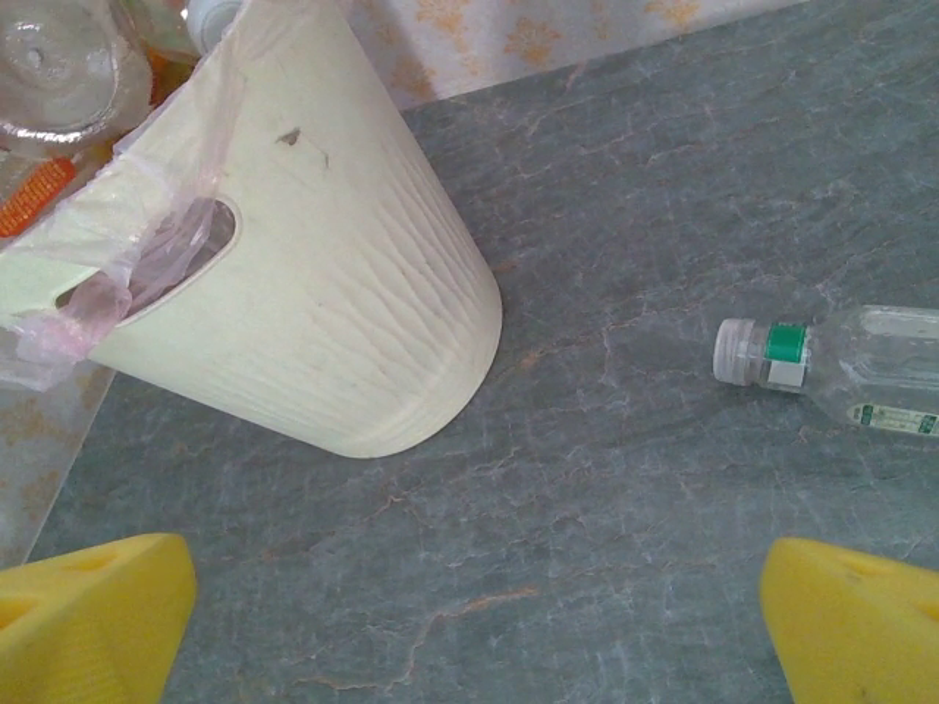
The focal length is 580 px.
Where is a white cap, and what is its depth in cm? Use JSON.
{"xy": [731, 348], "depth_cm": 33.8}
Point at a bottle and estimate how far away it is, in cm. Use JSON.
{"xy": [866, 365], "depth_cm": 29.5}
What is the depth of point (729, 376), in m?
0.342
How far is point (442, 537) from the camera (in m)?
0.411
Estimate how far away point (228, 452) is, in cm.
54.7
